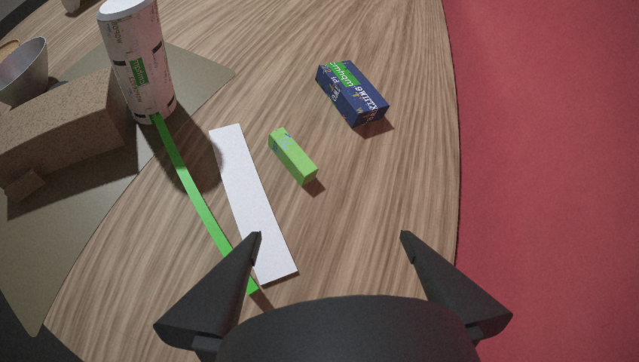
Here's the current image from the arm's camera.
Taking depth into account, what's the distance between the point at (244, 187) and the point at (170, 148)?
7.6 cm

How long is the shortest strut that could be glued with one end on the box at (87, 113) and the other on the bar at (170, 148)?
3.8 cm

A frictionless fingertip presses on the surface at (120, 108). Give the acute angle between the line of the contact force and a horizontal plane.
0°

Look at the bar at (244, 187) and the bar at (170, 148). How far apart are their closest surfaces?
0.3 cm

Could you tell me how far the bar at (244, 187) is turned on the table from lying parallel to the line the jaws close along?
65°

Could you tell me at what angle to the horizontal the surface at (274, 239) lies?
0°

